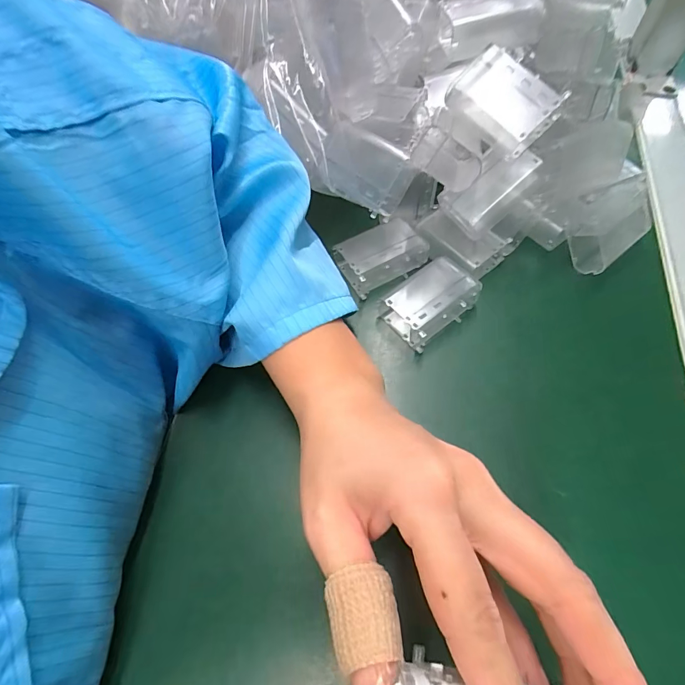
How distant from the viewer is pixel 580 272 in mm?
277

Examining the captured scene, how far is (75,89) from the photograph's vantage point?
6.25 inches

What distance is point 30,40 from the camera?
6.02 inches

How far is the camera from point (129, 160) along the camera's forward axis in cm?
17.1

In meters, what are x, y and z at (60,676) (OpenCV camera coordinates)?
(-0.109, 0.129, 0.153)

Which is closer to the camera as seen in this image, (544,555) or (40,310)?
(544,555)

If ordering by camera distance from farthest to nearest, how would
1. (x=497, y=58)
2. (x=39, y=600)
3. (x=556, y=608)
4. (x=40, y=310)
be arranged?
(x=497, y=58) > (x=40, y=310) > (x=39, y=600) > (x=556, y=608)

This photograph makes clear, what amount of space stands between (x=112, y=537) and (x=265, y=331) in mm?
118

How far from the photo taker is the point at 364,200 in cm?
25.7

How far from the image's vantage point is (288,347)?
19.8 cm

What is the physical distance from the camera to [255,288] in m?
0.204

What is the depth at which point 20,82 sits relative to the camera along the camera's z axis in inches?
6.04

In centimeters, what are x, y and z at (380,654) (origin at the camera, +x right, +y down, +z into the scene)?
(1.1, 9.0, 11.4)

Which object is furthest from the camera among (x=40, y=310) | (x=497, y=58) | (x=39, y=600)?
(x=497, y=58)

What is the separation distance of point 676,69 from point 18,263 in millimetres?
544

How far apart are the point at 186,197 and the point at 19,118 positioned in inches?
2.48

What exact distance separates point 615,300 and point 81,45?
0.320m

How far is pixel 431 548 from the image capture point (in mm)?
119

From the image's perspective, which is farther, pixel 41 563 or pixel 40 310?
pixel 40 310

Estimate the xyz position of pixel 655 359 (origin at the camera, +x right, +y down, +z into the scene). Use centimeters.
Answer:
(19.4, 1.0, 24.5)

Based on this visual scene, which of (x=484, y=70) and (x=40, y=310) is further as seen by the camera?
(x=484, y=70)

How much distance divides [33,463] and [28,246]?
86mm

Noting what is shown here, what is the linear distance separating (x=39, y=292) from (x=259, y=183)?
12.4 centimetres
